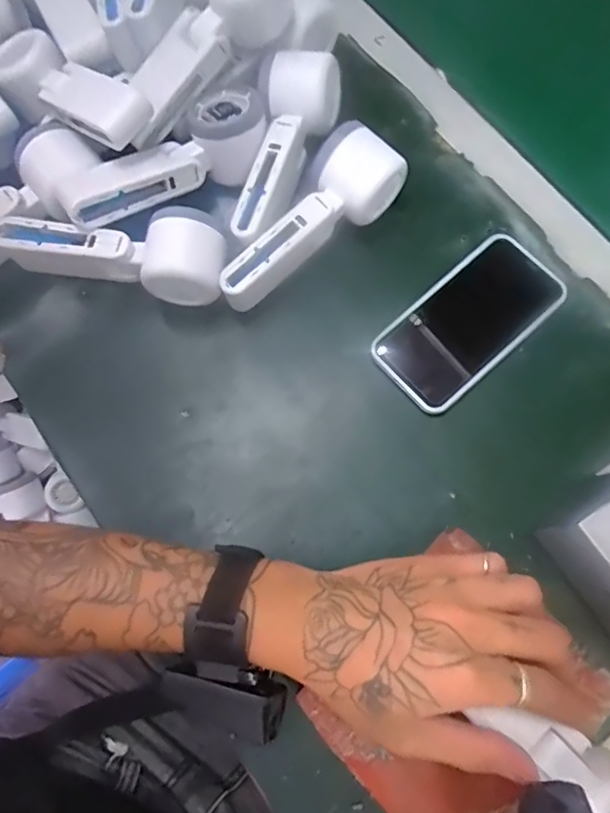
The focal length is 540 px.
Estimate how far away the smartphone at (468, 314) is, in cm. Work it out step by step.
Edge pixels: (399, 388), (537, 260)
Physical span parallel to the image plane ≈ 14.1 cm
Apparent span = √((537 − 399)² + (388 − 260)²) = 188 px
Depth = focal length × physical span ÷ apparent span = 540 × 14.1 ÷ 188 = 40.5 cm
